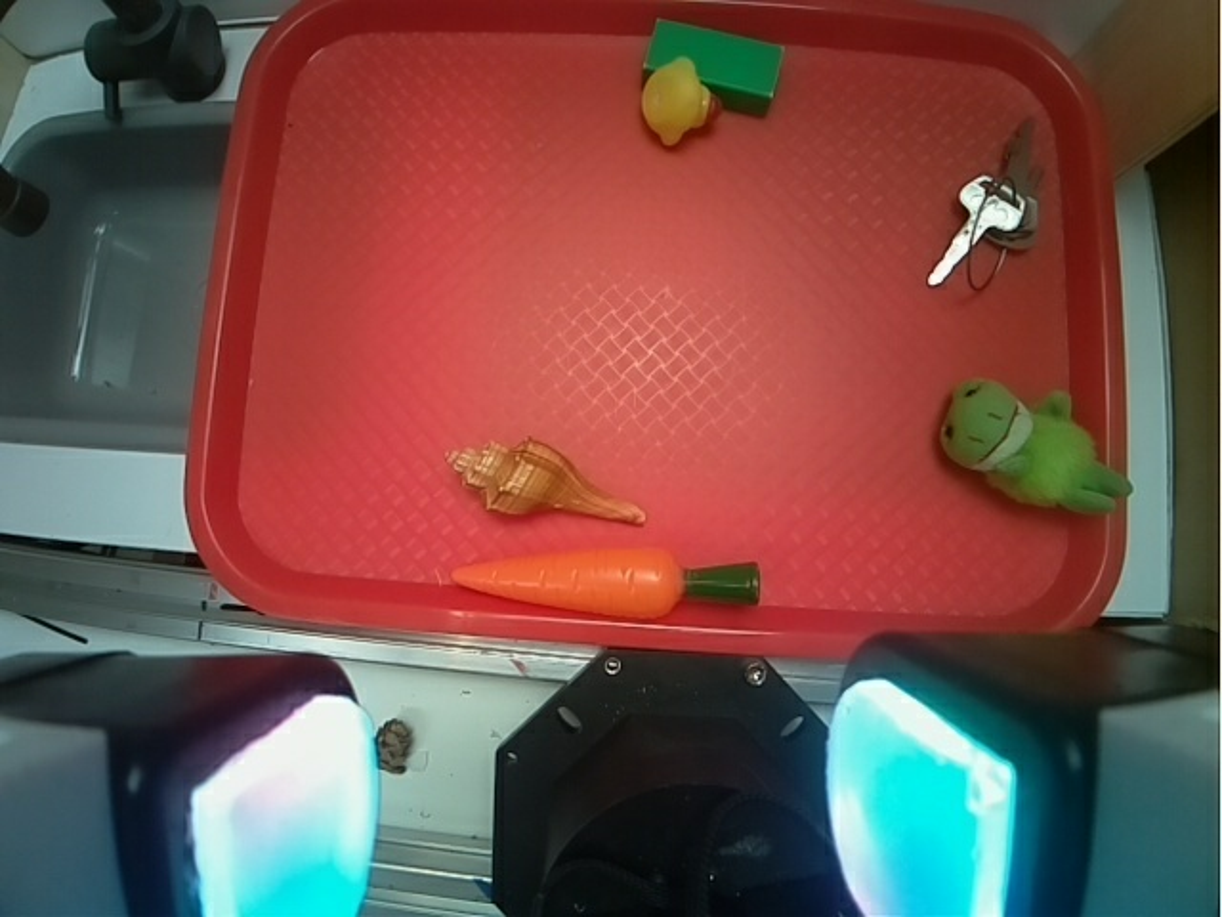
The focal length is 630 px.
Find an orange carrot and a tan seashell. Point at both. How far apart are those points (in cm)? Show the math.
Orange carrot: at (594, 579), depth ≈ 25.6 cm
Tan seashell: at (537, 484), depth ≈ 26.3 cm
Offset across the image ≈ 4.5 cm
Depth offset = 26.3 − 25.6 = 0.7 cm
Distance = √(offset across the image² + depth offset²) = √(4.5² + 0.7²) = 4.6 cm
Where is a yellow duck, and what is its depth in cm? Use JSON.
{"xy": [678, 106], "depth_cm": 26.9}
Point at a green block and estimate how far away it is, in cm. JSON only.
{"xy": [724, 63], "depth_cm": 27.8}
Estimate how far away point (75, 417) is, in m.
0.303
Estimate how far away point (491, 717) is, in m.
0.276
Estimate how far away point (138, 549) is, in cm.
29.6
